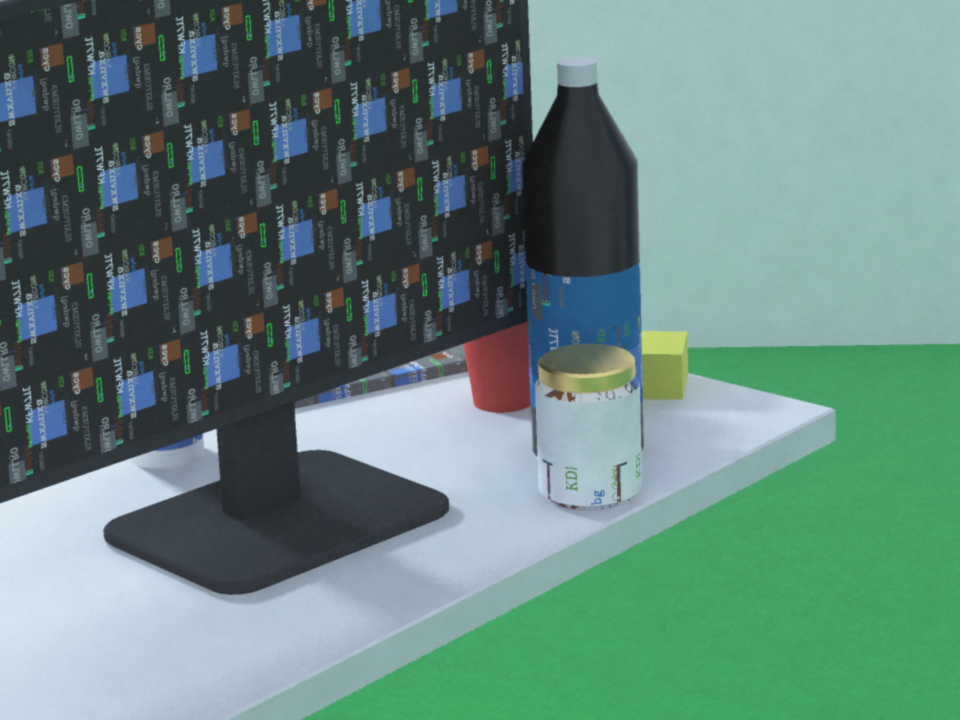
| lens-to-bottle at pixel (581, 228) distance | 2.09 m |
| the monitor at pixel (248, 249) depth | 1.99 m |
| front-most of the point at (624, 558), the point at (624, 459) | The point at (624, 459) |
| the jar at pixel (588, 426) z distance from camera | 2.05 m |
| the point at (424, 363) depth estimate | 2.37 m |
